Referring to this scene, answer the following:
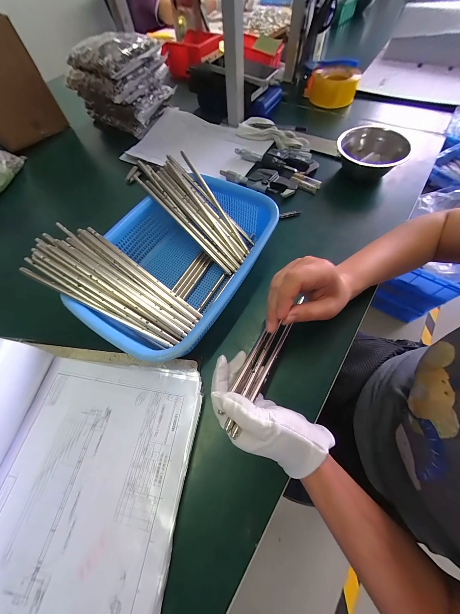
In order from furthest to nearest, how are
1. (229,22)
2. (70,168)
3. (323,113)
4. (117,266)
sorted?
(70,168) → (323,113) → (229,22) → (117,266)

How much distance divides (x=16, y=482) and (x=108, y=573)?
5.55 inches

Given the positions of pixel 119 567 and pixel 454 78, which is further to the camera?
pixel 454 78

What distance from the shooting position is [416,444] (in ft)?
0.690

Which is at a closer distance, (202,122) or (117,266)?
(117,266)

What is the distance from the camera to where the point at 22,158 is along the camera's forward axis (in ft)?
1.697

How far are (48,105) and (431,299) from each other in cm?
135.0

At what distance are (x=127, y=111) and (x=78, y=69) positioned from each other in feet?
0.430

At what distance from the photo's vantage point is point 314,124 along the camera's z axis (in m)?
0.557

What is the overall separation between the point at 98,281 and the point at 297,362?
280mm

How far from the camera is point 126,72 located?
1.458ft

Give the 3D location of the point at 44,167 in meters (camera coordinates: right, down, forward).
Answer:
(-0.549, -0.414, 0.634)

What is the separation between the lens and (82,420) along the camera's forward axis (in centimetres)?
26.3

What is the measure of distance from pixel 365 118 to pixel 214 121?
14.59 inches

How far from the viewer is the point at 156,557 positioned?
0.202m

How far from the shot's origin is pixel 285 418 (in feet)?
0.642

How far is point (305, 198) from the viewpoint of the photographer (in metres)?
0.419

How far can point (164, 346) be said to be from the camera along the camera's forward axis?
0.919 ft

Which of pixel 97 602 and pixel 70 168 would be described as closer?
pixel 97 602

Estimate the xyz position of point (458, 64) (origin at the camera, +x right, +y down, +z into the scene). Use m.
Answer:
(0.605, -0.643, 0.567)

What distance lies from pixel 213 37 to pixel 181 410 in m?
0.921

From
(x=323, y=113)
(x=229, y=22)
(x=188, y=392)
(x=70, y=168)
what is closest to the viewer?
(x=188, y=392)

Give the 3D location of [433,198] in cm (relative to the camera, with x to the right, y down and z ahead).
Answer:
(73.0, -39.0, 76.9)
